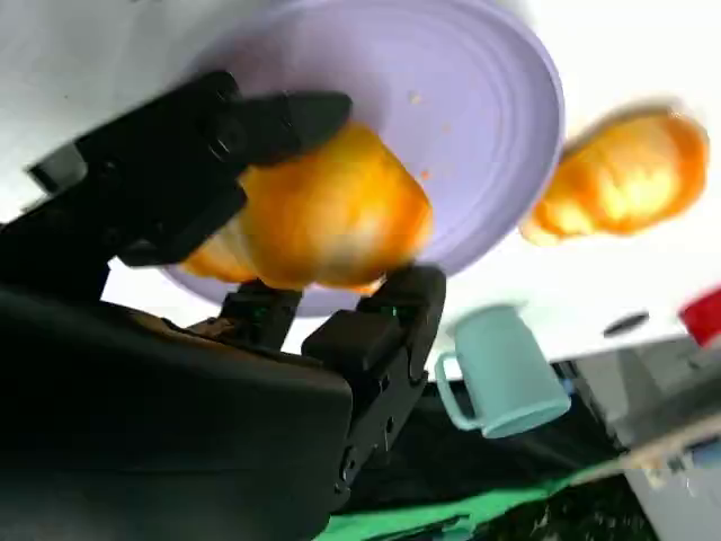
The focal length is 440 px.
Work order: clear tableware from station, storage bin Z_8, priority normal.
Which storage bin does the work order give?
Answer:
Bin Z_8
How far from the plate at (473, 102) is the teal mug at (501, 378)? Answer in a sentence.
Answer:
The 3D distance between the teal mug at (501, 378) and the plate at (473, 102) comes to 24.2 centimetres.
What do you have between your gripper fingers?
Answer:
A bread roll
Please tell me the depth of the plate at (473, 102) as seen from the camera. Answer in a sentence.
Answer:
Measured from the camera, the plate at (473, 102) is 19.6 centimetres away.
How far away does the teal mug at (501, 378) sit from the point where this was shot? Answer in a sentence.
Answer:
The z-distance from the camera to the teal mug at (501, 378) is 36.3 centimetres.
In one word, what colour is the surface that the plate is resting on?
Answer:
White
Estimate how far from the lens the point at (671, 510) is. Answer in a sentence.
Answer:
The point at (671, 510) lies at roughly 203.0 centimetres from the camera.
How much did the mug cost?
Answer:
I can't tell the mug's price from a photo.
